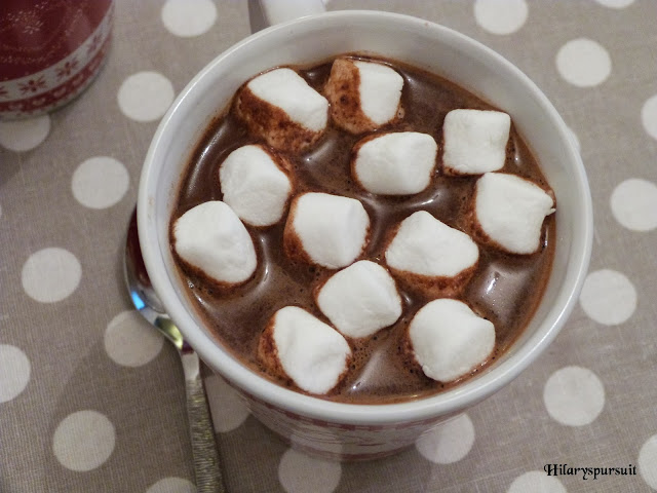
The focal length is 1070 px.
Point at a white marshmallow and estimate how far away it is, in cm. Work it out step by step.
Pixel: (430, 248)
Opposite edges: (390, 241), (478, 255)
Size in pixels = sqrt((478 - 390)^2 + (255 - 241)^2) = 89 px
Physical size ≈ 2.0 cm
Depth = focal length * physical size / size in pixels = 1070 * 2.0 / 89 = 24.0 cm
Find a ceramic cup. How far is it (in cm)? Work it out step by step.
Pixel: (424, 54)
Opposite edges: (356, 458), (375, 11)
Size in pixels = sqrt((375 - 356)^2 + (458 - 11)^2) = 447 px
Physical size ≈ 10.3 cm
Depth = focal length * physical size / size in pixels = 1070 * 10.3 / 447 = 24.7 cm
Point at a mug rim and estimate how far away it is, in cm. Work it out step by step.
Pixel: (322, 405)
Opposite edges: (138, 204), (572, 309)
Size in pixels = sqrt((572 - 138)^2 + (309 - 204)^2) = 447 px
Physical size ≈ 9.3 cm
Depth = focal length * physical size / size in pixels = 1070 * 9.3 / 447 = 22.3 cm
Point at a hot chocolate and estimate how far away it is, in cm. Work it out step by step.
Pixel: (332, 176)
Opposite edges: (171, 234), (553, 250)
Size in pixels = sqrt((553 - 171)^2 + (250 - 234)^2) = 382 px
Physical size ≈ 8.9 cm
Depth = focal length * physical size / size in pixels = 1070 * 8.9 / 382 = 24.9 cm
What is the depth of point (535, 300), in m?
0.245
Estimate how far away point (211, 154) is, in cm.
26.0
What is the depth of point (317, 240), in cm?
24.3
